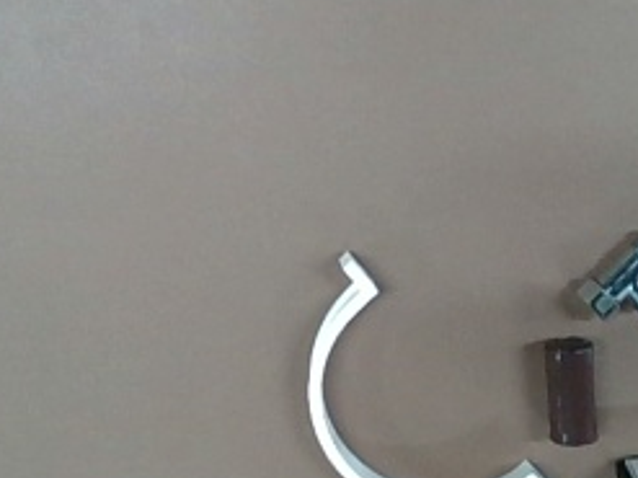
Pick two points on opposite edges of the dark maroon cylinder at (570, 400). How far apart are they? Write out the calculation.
Physical size ≈ 6.5 cm
Opposite edges: (567, 340), (573, 445)
Apparent size = √((573 − 567)² + (445 − 340)²) = 105 px
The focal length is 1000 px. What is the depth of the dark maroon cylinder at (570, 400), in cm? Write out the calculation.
Depth = focal length × physical size ÷ apparent size = 1000 × 6.5 ÷ 105 = 61.9 cm
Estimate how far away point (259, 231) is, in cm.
60.6
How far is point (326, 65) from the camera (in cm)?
58.9
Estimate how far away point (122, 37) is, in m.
0.586
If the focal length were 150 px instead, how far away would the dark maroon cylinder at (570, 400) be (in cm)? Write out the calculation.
Depth = focal length × physical size ÷ apparent size = 150 × 6.5 ÷ 105 = 9.3 cm
